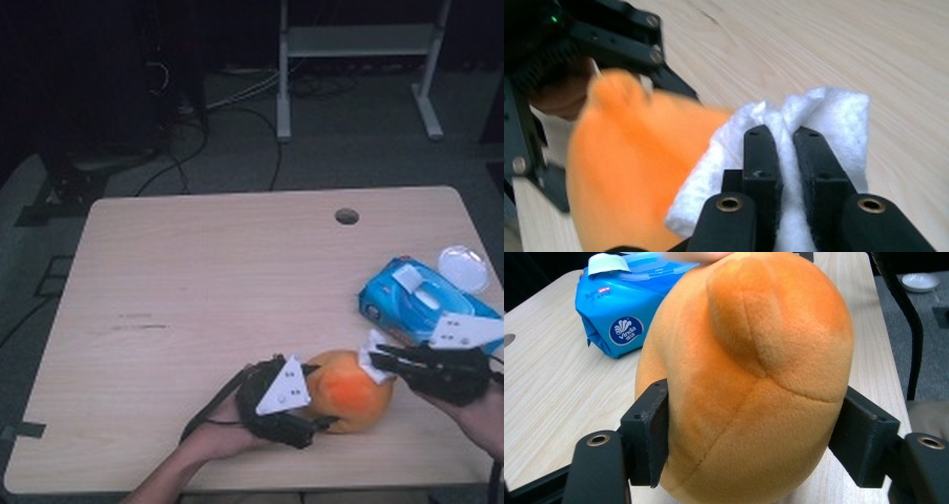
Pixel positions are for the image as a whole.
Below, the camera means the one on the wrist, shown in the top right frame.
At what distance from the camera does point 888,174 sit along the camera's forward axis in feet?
0.799

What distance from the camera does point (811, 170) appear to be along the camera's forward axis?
0.254 ft

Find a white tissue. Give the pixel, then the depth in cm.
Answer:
(791, 172), 9.1 cm

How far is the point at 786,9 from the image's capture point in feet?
1.477

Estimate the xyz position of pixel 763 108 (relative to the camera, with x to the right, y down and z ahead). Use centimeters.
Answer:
(1.4, -0.6, 12.2)

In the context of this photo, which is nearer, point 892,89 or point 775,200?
point 775,200

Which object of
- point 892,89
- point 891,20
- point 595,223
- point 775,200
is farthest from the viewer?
point 891,20

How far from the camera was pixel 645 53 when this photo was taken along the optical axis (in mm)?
176

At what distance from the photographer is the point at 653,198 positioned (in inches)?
4.02

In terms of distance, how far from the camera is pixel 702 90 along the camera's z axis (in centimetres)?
33.7

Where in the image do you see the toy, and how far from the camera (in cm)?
[628,165], 10.7 cm

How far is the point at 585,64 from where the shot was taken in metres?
0.203

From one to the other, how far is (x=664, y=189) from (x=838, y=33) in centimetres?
35.7

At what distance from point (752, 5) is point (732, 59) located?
0.139 metres

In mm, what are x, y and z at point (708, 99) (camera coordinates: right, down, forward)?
(-17, -26, 327)

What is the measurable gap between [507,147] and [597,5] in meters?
0.084

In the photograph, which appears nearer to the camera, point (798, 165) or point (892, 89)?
point (798, 165)

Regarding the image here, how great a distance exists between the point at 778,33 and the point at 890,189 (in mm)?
242

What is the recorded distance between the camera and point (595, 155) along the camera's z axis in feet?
0.353
